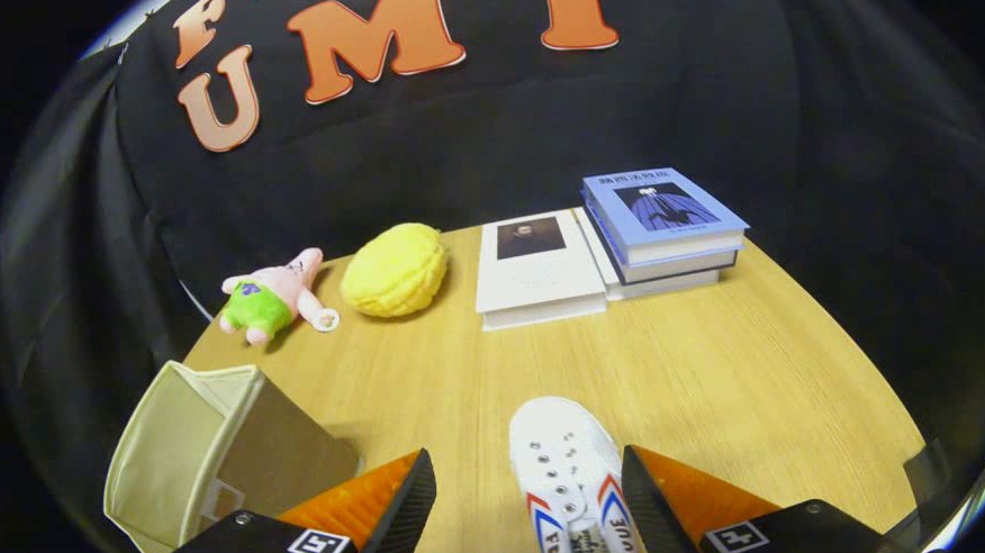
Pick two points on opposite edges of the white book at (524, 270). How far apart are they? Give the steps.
Physical size ~ 15.6 cm
Edge pixels: (477, 278), (591, 259)
Size in the image = sqrt((591 - 477)**2 + (278 - 259)**2) = 116 px
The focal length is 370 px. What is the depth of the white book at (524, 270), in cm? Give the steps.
Distance = focal length * physical size / size in the image = 370 * 15.6 / 116 = 49.8 cm
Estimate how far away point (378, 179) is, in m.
0.711
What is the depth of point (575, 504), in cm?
21.3
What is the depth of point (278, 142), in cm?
61.8
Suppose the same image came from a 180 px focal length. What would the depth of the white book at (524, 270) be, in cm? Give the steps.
Distance = focal length * physical size / size in the image = 180 * 15.6 / 116 = 24.2 cm
